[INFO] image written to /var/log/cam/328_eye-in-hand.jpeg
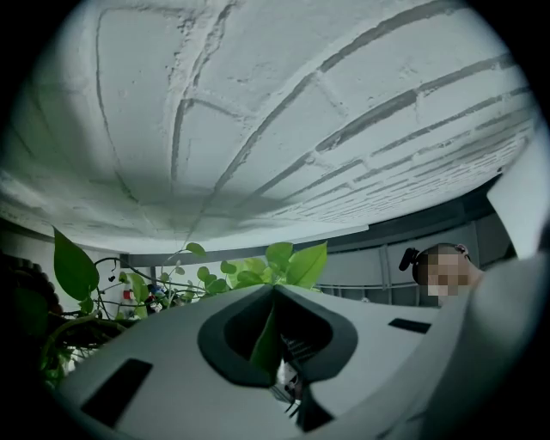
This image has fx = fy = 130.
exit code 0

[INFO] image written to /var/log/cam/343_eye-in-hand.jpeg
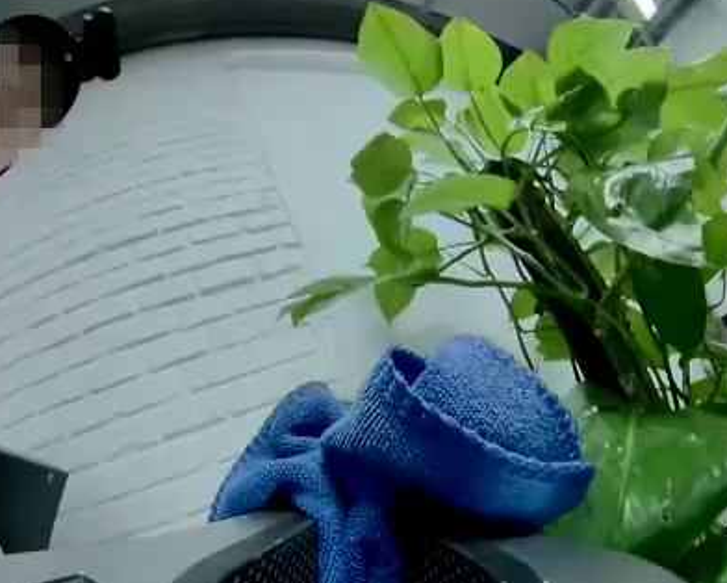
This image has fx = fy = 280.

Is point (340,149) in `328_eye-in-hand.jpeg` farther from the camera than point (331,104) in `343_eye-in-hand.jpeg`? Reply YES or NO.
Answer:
NO.
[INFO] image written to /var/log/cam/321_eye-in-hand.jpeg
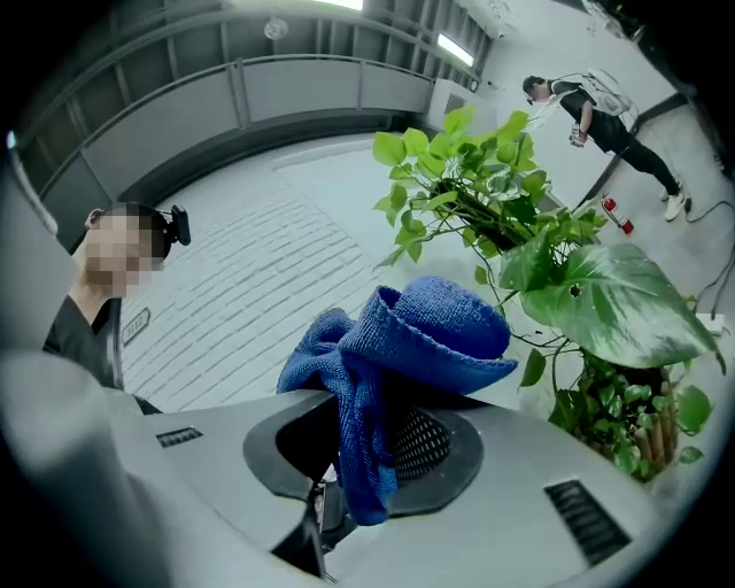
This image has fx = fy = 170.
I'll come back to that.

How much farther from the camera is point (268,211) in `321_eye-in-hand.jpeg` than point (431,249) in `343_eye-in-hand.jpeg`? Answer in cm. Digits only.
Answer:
36.8
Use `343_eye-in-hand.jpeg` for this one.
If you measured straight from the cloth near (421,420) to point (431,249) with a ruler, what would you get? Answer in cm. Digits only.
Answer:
51.1
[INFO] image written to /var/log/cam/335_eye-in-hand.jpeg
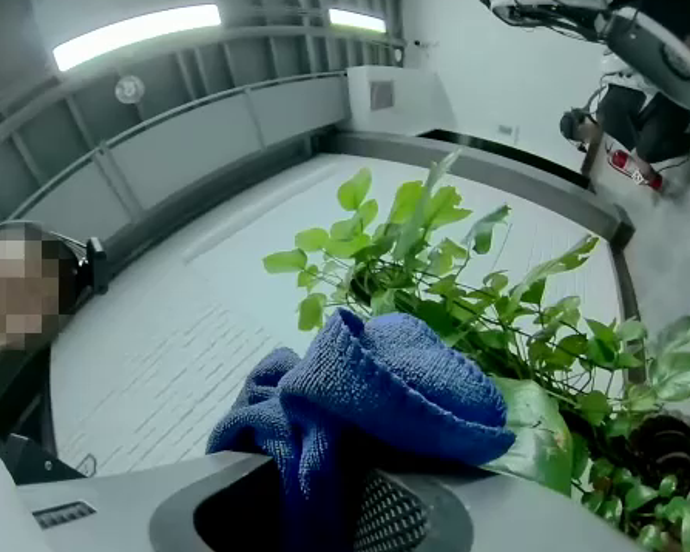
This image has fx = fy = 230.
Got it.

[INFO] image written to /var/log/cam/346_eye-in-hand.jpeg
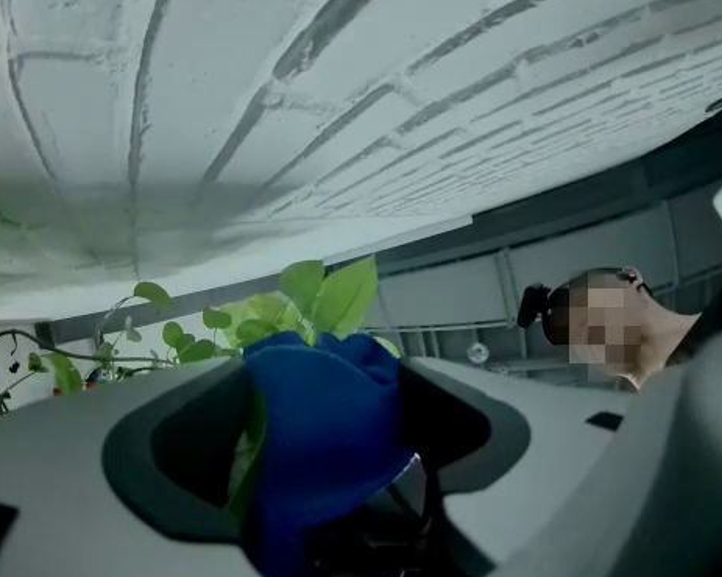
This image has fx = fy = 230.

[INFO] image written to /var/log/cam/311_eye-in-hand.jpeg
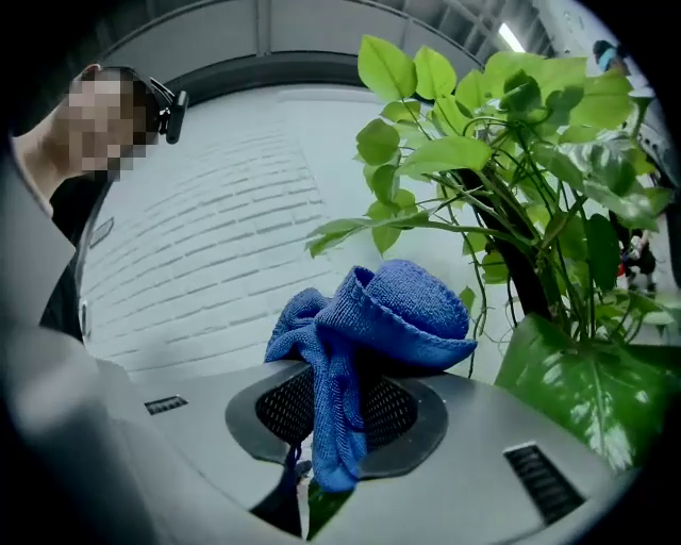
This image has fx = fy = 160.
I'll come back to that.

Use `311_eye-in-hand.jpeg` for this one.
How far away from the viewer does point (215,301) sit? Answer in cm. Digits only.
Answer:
40.6
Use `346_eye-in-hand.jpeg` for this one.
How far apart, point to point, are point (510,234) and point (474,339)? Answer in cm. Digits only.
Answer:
116.6
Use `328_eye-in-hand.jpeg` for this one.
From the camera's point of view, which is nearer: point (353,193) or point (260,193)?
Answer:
point (260,193)
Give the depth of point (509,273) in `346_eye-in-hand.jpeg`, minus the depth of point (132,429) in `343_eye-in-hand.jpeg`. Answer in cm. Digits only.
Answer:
145.6
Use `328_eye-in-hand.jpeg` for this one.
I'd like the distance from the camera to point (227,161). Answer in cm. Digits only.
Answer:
13.7
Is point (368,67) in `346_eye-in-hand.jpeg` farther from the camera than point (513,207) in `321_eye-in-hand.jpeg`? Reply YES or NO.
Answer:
NO.
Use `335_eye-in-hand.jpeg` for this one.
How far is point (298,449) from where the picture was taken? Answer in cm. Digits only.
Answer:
7.1
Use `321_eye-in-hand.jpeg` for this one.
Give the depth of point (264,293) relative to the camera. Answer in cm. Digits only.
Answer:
66.7
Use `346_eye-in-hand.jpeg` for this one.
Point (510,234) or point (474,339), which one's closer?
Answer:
point (510,234)
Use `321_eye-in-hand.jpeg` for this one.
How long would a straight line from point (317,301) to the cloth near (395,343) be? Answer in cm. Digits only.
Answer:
63.5
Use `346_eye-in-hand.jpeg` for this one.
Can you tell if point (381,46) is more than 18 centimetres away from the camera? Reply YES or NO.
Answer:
NO.
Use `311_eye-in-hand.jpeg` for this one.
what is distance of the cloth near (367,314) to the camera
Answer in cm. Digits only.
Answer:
7.7
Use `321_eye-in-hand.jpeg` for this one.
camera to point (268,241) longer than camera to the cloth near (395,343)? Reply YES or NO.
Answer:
YES.
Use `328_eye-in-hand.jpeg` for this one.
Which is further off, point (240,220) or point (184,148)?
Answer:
point (240,220)
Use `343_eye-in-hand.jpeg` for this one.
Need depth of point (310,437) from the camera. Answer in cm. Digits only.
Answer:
9.2
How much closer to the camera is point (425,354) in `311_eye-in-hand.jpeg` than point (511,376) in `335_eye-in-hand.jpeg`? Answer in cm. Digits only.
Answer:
38.6
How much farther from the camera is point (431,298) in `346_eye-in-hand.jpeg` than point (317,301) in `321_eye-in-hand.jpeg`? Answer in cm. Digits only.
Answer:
168.6
